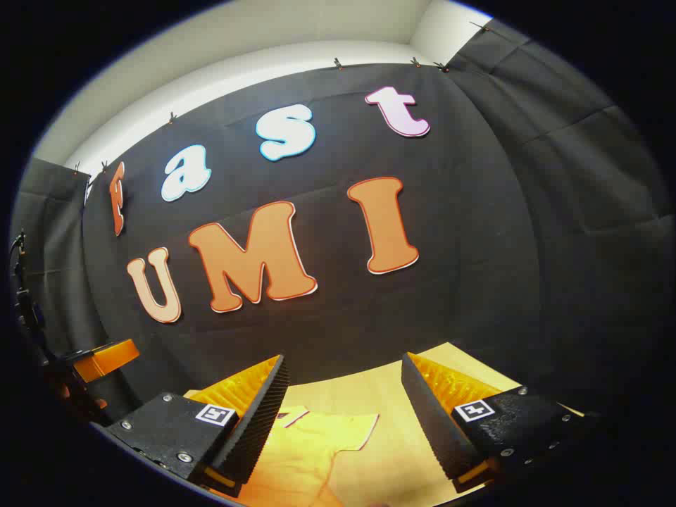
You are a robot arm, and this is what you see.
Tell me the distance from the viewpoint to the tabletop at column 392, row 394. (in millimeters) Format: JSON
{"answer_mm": 483}

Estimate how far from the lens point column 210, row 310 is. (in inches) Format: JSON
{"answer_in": 25}

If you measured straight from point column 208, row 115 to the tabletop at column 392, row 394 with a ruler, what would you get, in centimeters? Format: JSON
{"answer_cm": 121}

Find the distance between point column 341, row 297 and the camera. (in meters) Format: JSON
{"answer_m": 0.65}

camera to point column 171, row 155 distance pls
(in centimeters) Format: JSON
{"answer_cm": 57}

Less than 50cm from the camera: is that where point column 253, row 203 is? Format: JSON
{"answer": false}

